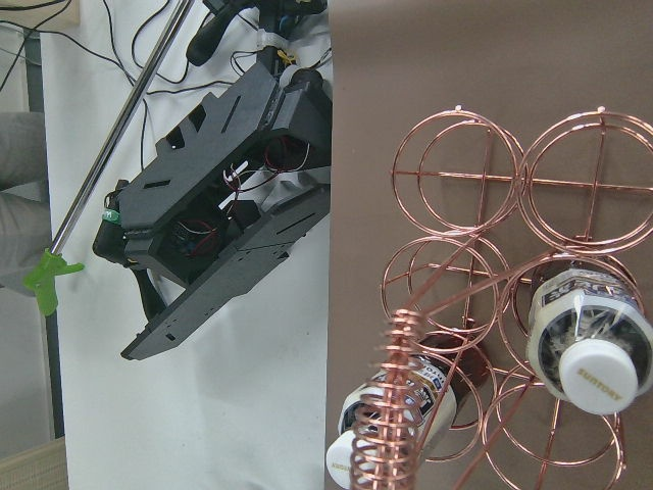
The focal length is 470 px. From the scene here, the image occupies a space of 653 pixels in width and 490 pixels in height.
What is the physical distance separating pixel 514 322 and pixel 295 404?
367 millimetres

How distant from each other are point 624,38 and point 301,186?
388 mm

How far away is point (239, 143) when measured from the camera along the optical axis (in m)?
0.490

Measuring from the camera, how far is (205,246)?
0.600 m

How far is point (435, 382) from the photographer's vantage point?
0.354m

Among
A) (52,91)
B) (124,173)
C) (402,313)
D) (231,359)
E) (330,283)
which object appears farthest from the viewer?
(52,91)

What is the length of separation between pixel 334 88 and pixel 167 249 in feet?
0.853

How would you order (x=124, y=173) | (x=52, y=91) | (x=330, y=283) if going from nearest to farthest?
(x=330, y=283) < (x=124, y=173) < (x=52, y=91)

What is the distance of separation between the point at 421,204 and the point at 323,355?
0.932ft

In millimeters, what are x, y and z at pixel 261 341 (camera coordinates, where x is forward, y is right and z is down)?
(696, -96, 138)

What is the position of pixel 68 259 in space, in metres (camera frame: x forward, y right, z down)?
(0.907, -0.494, 0.023)

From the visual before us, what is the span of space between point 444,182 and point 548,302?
19.4 cm

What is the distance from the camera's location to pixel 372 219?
48.3cm

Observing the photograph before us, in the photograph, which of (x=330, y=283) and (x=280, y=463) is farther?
(x=280, y=463)

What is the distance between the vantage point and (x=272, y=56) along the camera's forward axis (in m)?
0.596

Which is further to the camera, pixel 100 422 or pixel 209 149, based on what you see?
pixel 100 422

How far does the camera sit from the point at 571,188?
1.291 feet

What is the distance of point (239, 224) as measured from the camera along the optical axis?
623mm

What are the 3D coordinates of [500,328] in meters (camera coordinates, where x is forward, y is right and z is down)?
(0.429, 0.157, 0.073)

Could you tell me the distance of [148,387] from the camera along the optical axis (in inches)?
32.64

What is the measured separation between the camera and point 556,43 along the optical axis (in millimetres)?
388

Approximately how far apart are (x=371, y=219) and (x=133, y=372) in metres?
0.589

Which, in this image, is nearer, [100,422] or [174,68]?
[174,68]
